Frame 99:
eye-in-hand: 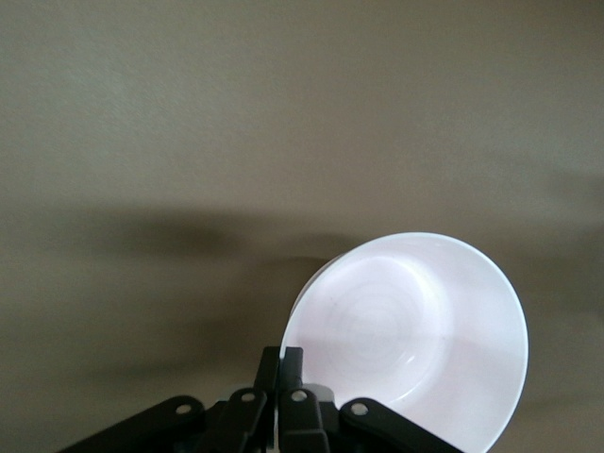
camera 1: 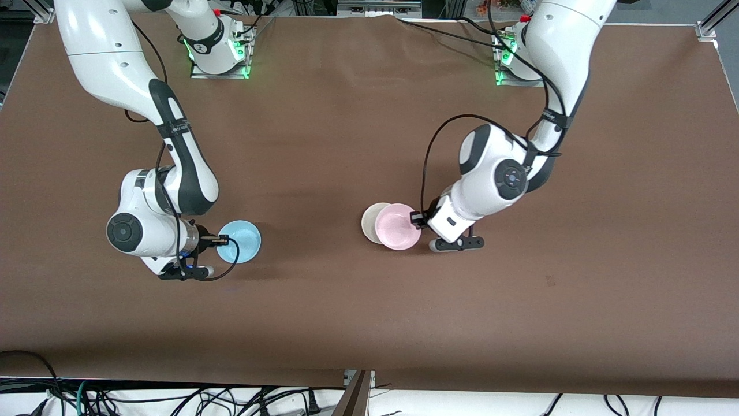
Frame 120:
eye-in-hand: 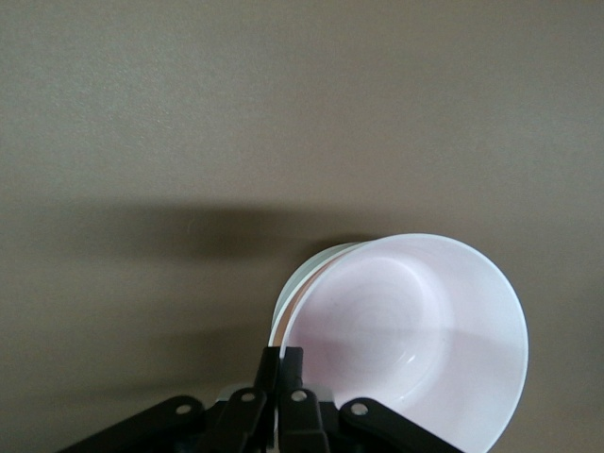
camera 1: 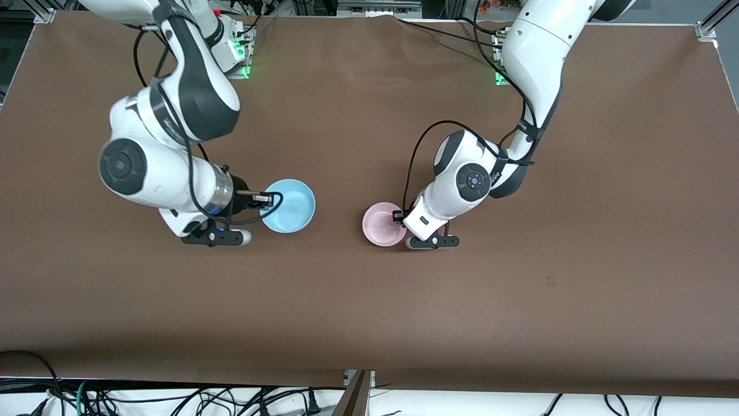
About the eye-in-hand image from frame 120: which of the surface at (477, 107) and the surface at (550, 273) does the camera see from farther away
The surface at (550, 273).
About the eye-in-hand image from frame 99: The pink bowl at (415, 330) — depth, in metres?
0.205 m.
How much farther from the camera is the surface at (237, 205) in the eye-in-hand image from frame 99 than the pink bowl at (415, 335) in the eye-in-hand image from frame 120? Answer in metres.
0.038 m.
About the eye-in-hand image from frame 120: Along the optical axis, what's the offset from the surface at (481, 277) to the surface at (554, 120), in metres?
0.072 m.
